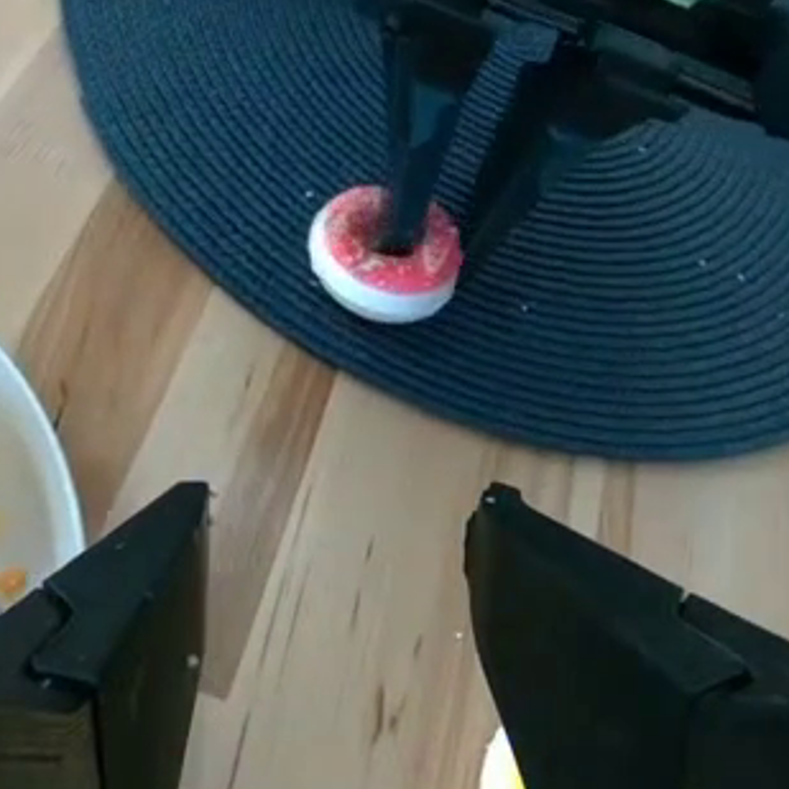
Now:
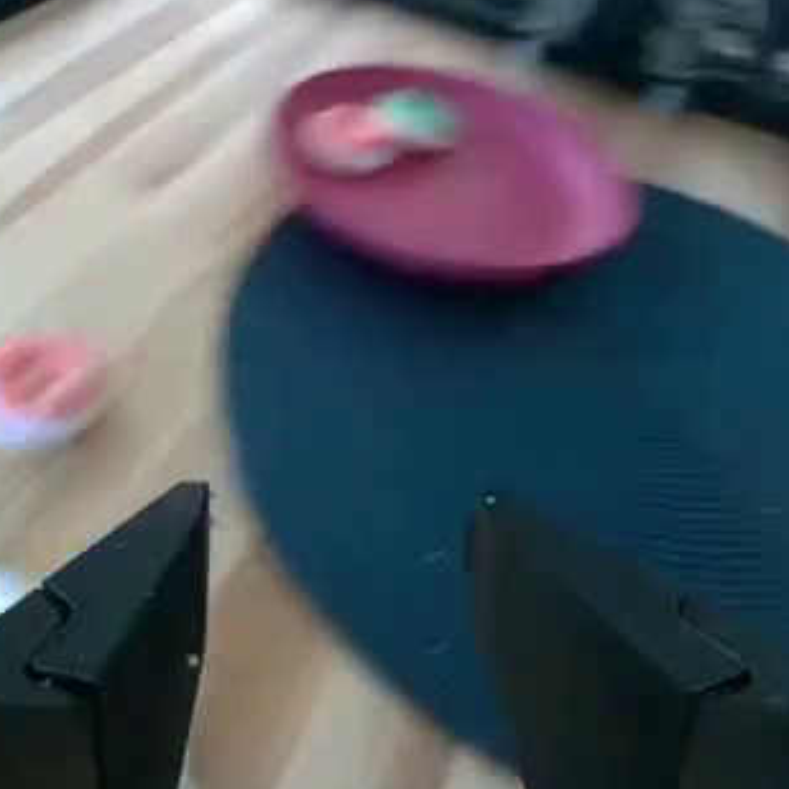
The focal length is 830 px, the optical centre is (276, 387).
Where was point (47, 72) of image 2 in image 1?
out of view
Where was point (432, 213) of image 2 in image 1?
out of view
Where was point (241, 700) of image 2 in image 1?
[108, 346]
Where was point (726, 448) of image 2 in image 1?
hidden
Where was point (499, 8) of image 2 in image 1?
out of view
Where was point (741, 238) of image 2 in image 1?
out of view
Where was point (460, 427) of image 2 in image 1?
[337, 66]
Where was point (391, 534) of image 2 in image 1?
[264, 177]
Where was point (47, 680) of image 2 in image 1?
on the gripper
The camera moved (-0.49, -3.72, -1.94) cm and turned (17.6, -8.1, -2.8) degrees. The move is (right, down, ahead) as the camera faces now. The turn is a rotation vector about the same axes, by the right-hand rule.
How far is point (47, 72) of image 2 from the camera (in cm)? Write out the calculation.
Match in image 1: out of view, so can't triangulate
Depth ≈ 52.4 cm
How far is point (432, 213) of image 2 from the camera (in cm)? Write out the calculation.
Match in image 1: out of view, so can't triangulate
Depth ≈ 45.5 cm
